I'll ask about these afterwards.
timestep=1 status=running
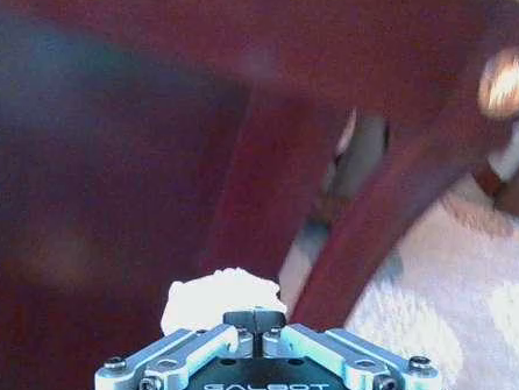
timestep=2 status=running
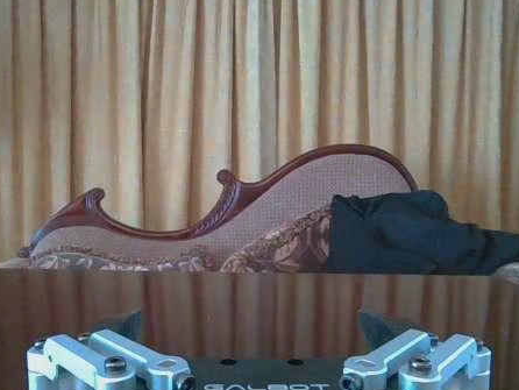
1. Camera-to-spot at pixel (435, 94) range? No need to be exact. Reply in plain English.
Its depth is about 2.44 metres.
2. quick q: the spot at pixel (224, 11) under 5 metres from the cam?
yes
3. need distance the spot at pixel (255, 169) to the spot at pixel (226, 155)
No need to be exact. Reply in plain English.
About 0.17 metres.
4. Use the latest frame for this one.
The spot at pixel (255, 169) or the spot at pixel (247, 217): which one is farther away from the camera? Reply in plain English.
My answer is the spot at pixel (255, 169).
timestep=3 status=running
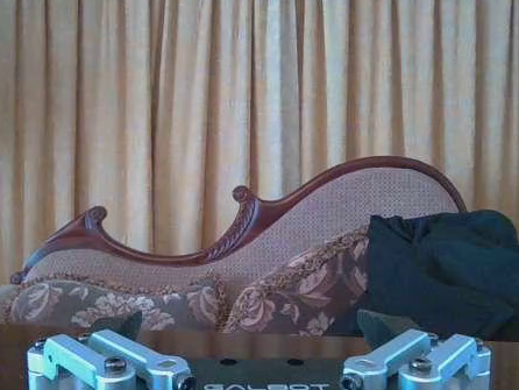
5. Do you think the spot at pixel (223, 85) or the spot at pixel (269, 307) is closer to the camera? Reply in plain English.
the spot at pixel (269, 307)
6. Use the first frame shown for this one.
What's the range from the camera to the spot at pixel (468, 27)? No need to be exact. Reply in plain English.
About 0.32 metres.
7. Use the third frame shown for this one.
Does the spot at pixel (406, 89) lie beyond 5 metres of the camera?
no
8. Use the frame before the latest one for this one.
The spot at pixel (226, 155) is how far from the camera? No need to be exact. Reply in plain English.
Around 2.41 metres.
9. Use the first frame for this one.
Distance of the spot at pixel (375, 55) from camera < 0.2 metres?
no
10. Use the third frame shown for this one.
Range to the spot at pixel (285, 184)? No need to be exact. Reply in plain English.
Depth: 2.15 metres.
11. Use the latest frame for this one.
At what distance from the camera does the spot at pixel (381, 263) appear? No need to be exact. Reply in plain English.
Looks like 1.11 metres.
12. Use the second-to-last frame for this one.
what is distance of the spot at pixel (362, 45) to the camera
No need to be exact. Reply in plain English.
2.44 metres or so.
